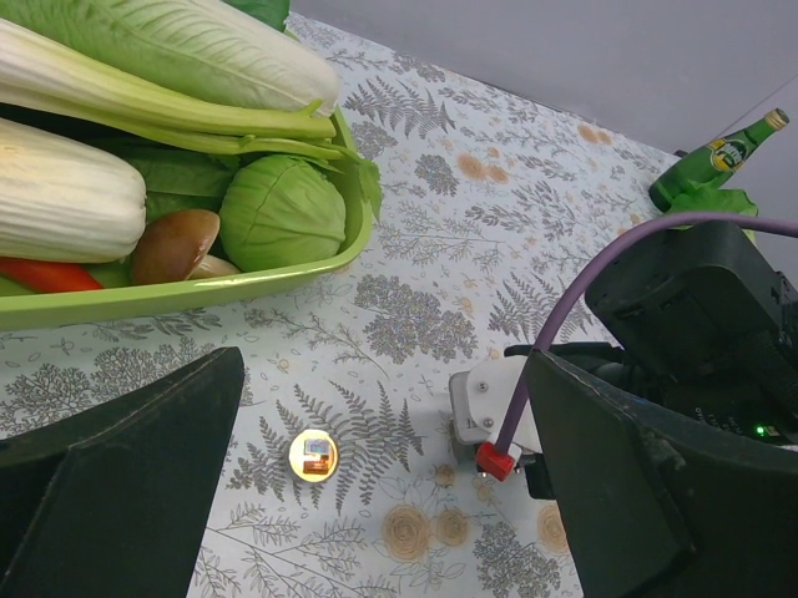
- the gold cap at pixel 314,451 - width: 37 mm
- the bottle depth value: 686 mm
